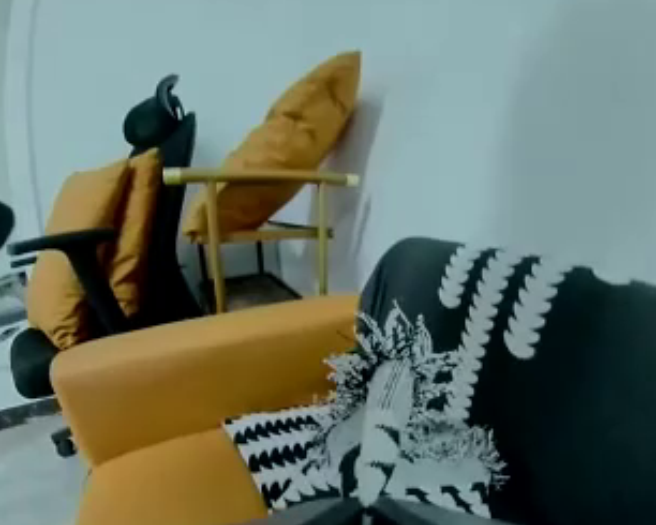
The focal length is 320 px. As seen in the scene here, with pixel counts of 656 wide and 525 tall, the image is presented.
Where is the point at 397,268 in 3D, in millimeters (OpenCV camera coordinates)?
(120, 9, 557)

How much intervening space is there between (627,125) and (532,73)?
0.146 metres

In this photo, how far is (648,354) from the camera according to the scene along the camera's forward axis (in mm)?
194

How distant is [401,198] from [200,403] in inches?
20.74

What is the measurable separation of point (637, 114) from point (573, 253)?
0.551 feet

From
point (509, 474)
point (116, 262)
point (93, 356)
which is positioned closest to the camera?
point (509, 474)

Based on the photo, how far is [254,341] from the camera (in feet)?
1.674

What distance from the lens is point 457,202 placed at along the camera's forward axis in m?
0.501

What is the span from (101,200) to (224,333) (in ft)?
1.852

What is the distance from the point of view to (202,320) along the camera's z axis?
53.5cm

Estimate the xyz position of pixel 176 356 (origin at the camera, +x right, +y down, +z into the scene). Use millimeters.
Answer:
(-235, 135, 466)

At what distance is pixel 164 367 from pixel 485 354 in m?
0.459

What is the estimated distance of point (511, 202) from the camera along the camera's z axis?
1.323ft

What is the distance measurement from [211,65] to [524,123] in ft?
3.879

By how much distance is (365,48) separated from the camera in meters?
0.720

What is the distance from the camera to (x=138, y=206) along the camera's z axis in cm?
82.4

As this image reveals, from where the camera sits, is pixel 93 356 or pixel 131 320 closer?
pixel 93 356

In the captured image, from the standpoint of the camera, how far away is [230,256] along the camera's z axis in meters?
1.289

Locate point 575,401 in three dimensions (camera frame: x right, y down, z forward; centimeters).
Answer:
(23.9, 12.4, 23.8)

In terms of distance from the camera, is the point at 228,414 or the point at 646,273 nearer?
the point at 646,273

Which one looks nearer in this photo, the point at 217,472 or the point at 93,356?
the point at 217,472

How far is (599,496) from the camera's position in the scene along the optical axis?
0.184 m

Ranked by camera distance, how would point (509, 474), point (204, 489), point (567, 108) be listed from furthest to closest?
point (204, 489), point (567, 108), point (509, 474)
